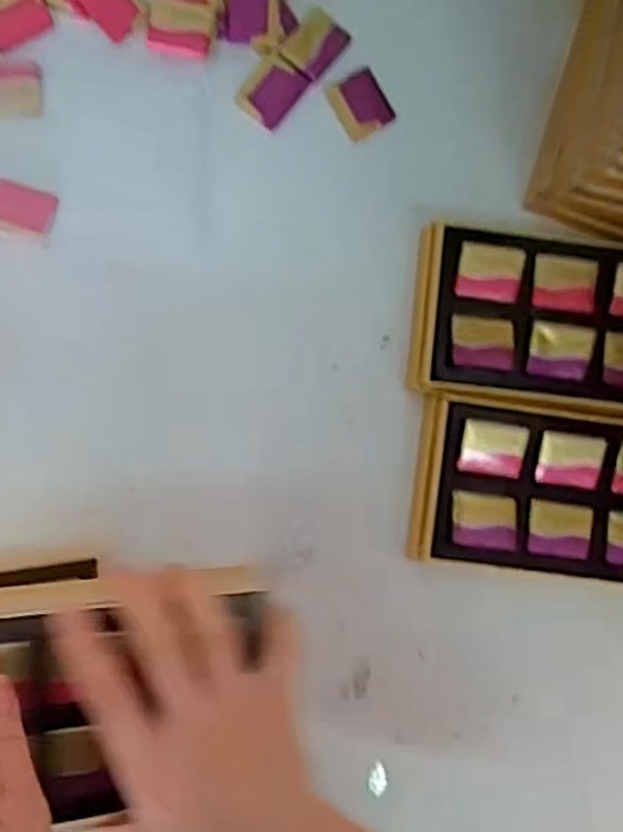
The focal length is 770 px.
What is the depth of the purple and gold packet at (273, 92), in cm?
48.8
